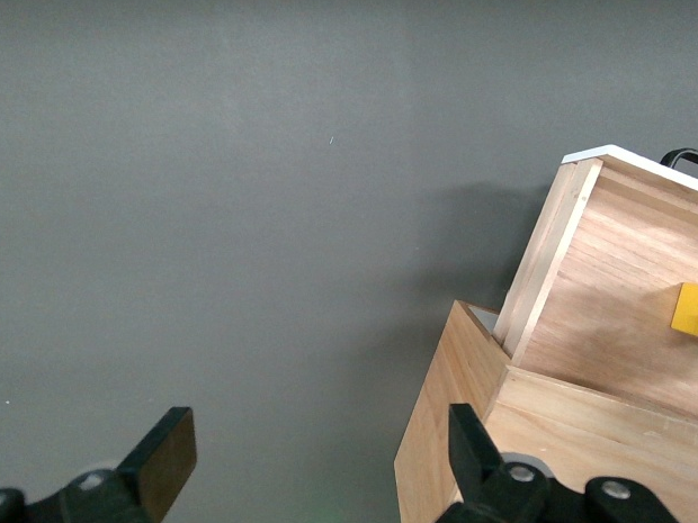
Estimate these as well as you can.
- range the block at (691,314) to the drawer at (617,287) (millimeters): 78
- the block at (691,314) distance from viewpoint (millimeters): 439
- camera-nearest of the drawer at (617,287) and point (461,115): drawer at (617,287)
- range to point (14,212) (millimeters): 557
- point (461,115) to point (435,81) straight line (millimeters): 50
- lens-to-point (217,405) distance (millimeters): 607
